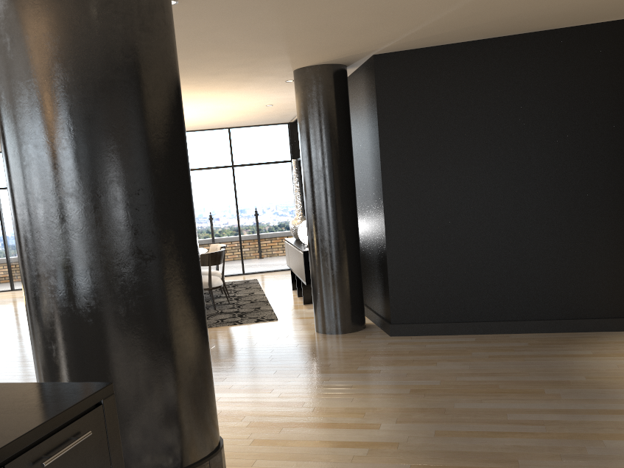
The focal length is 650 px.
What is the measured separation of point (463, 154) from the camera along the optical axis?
244 inches

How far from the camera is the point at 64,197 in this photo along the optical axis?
290 cm

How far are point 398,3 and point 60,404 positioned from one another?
375 cm

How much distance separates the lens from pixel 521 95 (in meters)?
6.04

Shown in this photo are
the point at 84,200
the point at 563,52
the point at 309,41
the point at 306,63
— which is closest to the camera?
the point at 84,200

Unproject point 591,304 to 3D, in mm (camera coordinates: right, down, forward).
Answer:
(2577, 657, 6050)

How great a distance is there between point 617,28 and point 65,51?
4.81 meters

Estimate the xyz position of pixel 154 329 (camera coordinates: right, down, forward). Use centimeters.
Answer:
(-76, 46, 308)

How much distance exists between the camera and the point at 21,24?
9.33 feet

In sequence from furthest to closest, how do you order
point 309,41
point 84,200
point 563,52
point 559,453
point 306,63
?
point 306,63, point 563,52, point 309,41, point 559,453, point 84,200

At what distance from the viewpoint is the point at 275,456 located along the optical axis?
378 cm

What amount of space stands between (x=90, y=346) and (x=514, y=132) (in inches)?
176

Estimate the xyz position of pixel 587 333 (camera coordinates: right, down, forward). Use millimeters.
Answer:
(2540, 920, 6020)

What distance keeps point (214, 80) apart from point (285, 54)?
1259 mm

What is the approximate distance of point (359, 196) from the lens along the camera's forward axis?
746cm

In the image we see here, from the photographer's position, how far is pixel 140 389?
3045mm

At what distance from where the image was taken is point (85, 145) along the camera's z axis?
9.57ft

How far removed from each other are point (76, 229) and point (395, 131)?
4001 mm

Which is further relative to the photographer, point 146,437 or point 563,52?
point 563,52

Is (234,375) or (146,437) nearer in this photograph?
(146,437)

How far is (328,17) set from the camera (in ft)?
15.6

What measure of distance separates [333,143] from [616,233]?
277 centimetres

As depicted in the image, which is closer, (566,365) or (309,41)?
(566,365)
